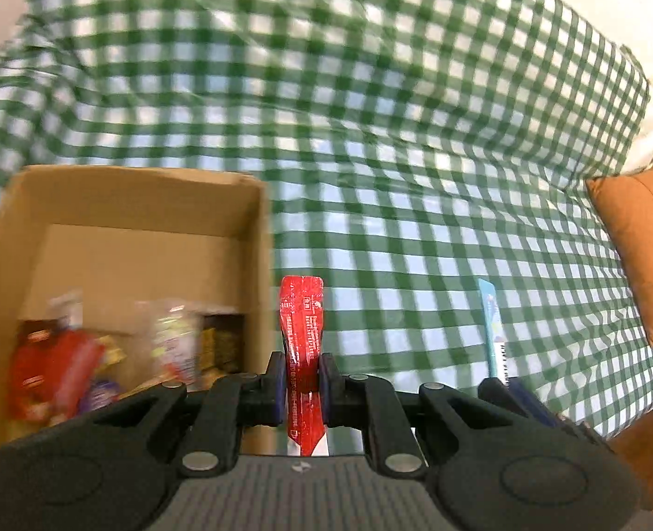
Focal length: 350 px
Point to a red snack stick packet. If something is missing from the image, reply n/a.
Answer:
<302, 333>
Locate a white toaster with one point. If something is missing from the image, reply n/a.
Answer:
n/a
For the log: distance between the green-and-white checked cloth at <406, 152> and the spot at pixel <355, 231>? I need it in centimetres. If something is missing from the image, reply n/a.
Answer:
22.4 cm
